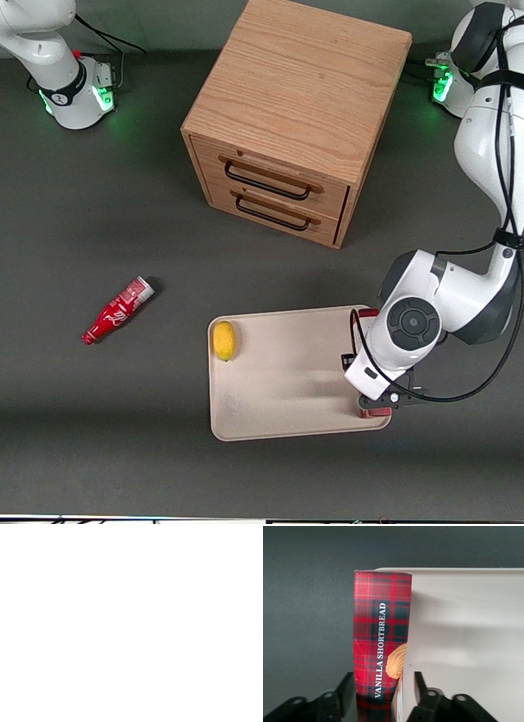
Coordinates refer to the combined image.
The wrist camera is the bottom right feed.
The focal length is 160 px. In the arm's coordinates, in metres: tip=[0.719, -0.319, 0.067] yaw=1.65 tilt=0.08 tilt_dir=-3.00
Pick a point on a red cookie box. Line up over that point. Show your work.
Red cookie box: pixel (381, 628)
Where the gripper would land: (382, 676)
Error right in the picture ≈ 0.002 m
Error up in the picture ≈ 0.055 m
Picture right, in the arm's axes = (cos(yaw), sin(yaw)) = (cos(1.65), sin(1.65)) = (-0.079, 0.997)
Picture up, in the arm's axes = (-sin(yaw), cos(yaw)) = (-0.997, -0.079)
Move = error right × picture right + error up × picture up = 0.002 × (-0.079, 0.997) + 0.055 × (-0.997, -0.079) = (-0.055, -0.002) m
Target = tip + move = (0.719, -0.319) + (-0.055, -0.002) = (0.664, -0.321) m
Length of the move = √((-0.055)² + (-0.002)²) = 0.055 m
Lined up before the move (within 0.02 m)? 0.055 ≥ 0.02, so no
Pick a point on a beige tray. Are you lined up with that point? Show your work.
Beige tray: pixel (466, 632)
Where the gripper would land: (382, 676)
Error right in the picture ≈ 0.111 m
Error up in the picture ≈ 0.038 m
Picture right, in the arm's axes = (cos(yaw), sin(yaw)) = (cos(1.65), sin(1.65)) = (-0.079, 0.997)
Picture up, in the arm's axes = (-sin(yaw), cos(yaw)) = (-0.997, -0.079)
Move = error right × picture right + error up × picture up = 0.111 × (-0.079, 0.997) + 0.038 × (-0.997, -0.079) = (-0.047, 0.108) m
Target = tip + move = (0.719, -0.319) + (-0.047, 0.108) = (0.672, -0.211) m
Length of the move = √((-0.047)² + 0.108²) = 0.118 m
Lined up (within 0.02 m)? 0.118 ≥ 0.02, so no
